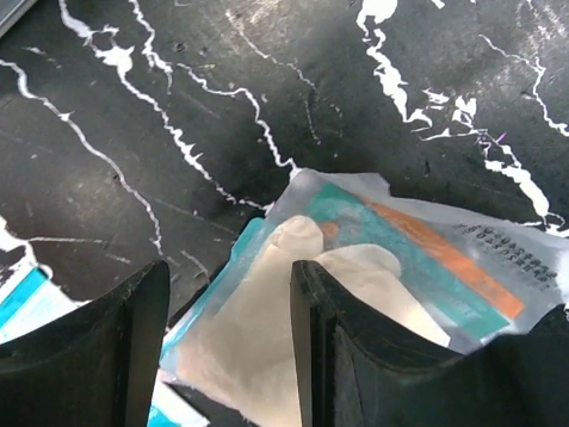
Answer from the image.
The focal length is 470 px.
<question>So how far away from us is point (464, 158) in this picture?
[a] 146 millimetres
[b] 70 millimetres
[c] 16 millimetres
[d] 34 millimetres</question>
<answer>a</answer>
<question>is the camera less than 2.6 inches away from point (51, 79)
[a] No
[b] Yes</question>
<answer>a</answer>
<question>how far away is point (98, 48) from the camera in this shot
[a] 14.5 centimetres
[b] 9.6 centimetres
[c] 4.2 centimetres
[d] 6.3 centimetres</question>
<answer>a</answer>
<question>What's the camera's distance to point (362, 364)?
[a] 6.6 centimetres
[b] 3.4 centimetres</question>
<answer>a</answer>
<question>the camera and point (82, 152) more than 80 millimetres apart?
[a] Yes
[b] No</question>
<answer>a</answer>
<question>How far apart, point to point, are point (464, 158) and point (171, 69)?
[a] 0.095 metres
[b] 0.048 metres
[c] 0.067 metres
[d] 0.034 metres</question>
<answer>a</answer>
